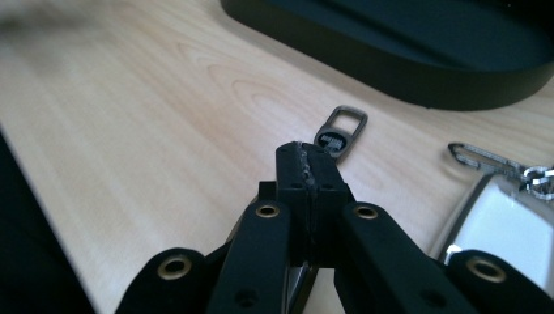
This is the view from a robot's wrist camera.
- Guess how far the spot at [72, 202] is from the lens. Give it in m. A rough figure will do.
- Roughly 0.16 metres.
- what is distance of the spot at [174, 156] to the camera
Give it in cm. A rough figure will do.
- Roughly 17 centimetres.
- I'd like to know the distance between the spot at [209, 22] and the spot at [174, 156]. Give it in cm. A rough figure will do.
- Roughly 15 centimetres.
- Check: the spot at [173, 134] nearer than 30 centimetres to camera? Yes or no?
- Yes.
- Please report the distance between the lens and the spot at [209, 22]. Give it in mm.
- Roughly 257 millimetres.
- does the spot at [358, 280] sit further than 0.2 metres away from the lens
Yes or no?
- No.
